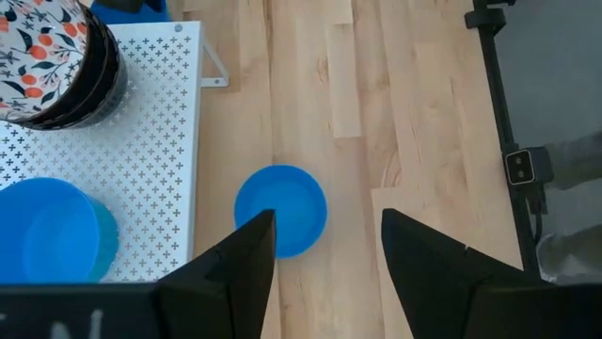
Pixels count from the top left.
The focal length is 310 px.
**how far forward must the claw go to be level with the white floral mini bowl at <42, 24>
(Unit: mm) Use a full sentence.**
Along where the gripper points, the separation between its tips and the white floral mini bowl at <42, 24> is 217 millimetres.

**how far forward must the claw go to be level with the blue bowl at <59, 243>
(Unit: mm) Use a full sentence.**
Along where the gripper points, the separation between its tips and the blue bowl at <59, 243> is 165 millimetres.

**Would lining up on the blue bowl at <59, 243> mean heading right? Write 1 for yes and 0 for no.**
0

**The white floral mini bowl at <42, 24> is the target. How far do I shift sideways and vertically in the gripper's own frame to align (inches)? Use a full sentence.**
In the end effector's frame, pointing the fingers straight at the white floral mini bowl at <42, 24> calls for a shift of 10.1 inches to the left and 3.5 inches up.

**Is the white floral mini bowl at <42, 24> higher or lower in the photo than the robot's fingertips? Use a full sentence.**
The white floral mini bowl at <42, 24> is higher in the photo.

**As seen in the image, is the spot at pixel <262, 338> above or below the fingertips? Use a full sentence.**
The spot at pixel <262, 338> appears below the fingertips in the image.

